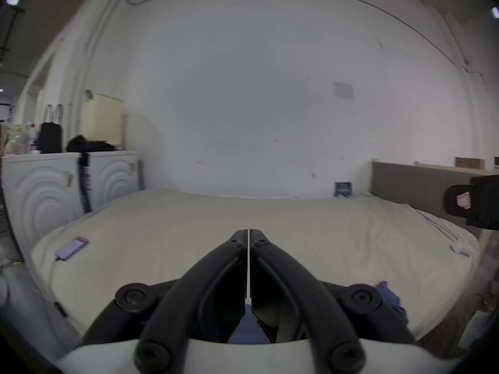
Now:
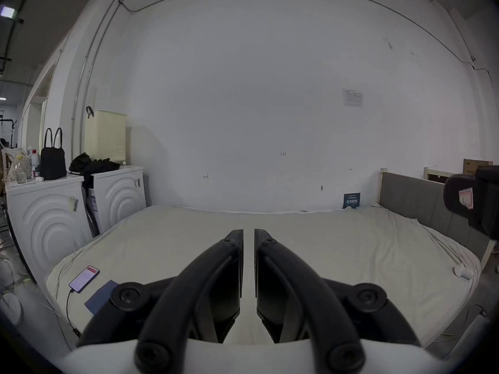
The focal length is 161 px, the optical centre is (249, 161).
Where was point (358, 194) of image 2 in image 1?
[350, 184]
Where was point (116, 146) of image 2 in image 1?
[112, 130]
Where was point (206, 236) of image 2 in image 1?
[198, 213]
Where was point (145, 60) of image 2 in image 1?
[145, 50]
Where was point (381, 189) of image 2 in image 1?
[372, 179]
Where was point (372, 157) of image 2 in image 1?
[362, 147]
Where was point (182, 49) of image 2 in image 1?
[182, 41]
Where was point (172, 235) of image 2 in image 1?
[164, 212]
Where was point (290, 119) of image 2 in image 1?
[283, 108]
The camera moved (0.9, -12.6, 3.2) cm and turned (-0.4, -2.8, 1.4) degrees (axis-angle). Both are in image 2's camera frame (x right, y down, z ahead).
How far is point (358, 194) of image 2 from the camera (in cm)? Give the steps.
Same point in image 1: (350, 184)
Lens distortion: too large to triangulate
Depth: about 122.8 cm
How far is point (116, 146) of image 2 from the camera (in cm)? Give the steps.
Same point in image 1: (112, 130)
Lens distortion: too large to triangulate
Depth: about 114.3 cm
